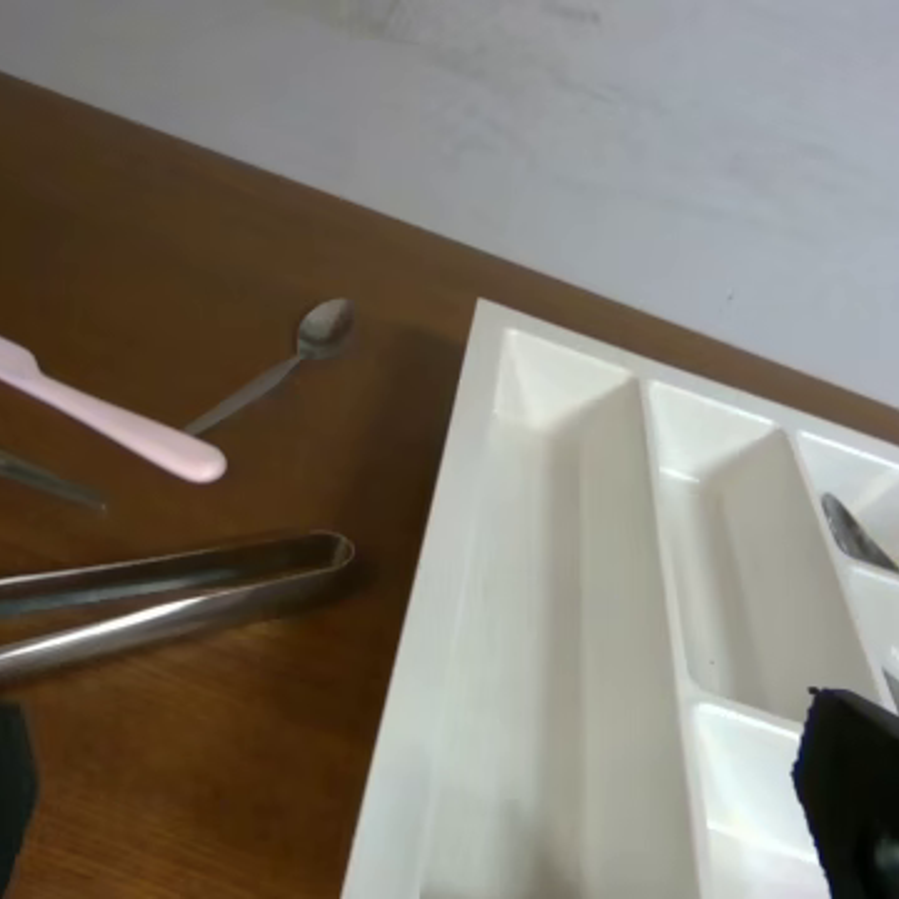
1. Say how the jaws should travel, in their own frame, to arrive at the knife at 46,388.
Left by 16.3 centimeters, down by 5.8 centimeters, forward by 25.6 centimeters.
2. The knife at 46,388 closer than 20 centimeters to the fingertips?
No.
